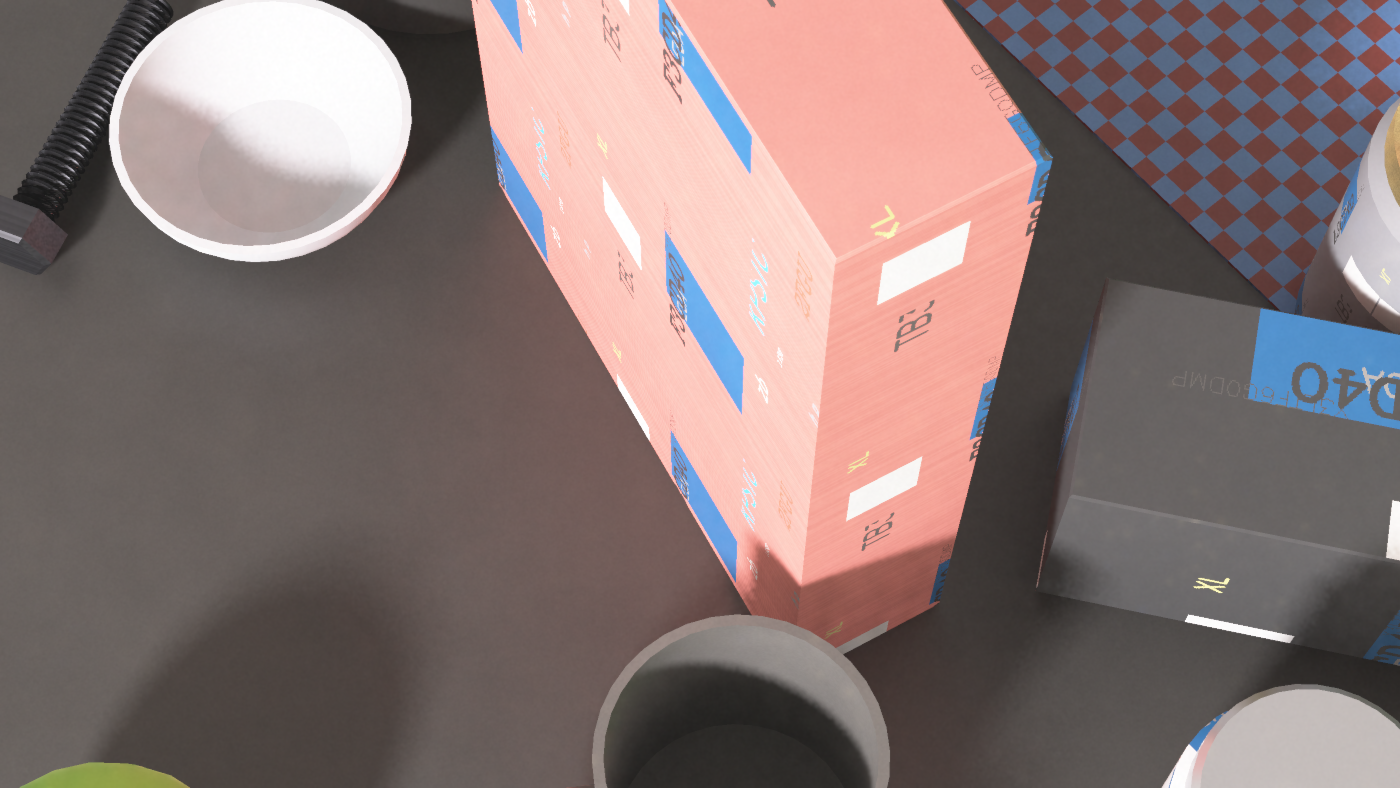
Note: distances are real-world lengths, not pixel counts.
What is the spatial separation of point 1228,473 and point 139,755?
13.03 inches

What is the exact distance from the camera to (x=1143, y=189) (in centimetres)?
82.4

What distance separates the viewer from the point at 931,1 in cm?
53.0

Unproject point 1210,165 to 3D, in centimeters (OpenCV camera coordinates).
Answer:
(17.0, -7.6, 82.6)

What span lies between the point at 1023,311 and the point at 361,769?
0.842 feet

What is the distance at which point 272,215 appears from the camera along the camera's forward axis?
0.81 m

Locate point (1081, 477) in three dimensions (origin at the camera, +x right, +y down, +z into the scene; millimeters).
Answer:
(107, 23, 695)

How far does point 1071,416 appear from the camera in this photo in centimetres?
75.7

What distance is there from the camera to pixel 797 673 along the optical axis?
687 millimetres

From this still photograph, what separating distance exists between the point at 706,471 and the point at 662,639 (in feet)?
0.25

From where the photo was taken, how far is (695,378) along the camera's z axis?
2.226 feet

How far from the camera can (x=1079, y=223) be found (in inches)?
32.23

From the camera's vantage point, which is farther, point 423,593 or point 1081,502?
point 423,593

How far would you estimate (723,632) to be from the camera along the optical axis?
0.67 meters

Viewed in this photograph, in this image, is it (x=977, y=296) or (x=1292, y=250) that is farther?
(x=1292, y=250)

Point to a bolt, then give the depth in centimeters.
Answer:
(74,142), 81.1 centimeters

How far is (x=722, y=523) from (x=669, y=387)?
4.8 cm

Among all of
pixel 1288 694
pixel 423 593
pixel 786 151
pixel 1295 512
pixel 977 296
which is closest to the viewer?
pixel 786 151

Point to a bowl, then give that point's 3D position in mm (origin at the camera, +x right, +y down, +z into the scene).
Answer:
(261, 127), at (-147, -89, 829)
